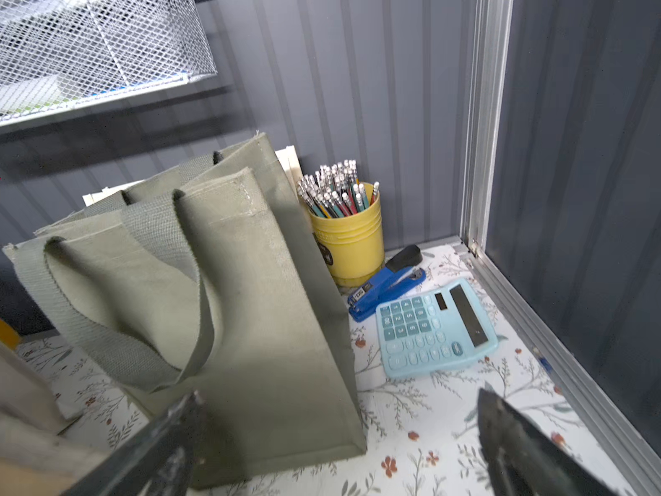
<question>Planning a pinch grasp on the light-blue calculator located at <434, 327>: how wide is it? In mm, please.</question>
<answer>I'd put it at 150mm.</answer>
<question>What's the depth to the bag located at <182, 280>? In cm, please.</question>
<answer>22.2cm.</answer>
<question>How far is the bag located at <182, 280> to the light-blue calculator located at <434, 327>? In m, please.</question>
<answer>The distance is about 0.322m.</answer>
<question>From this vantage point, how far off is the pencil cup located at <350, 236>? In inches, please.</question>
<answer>It's roughly 16.6in from the lens.</answer>
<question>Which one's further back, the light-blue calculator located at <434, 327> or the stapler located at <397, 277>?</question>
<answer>The stapler, by depth.</answer>
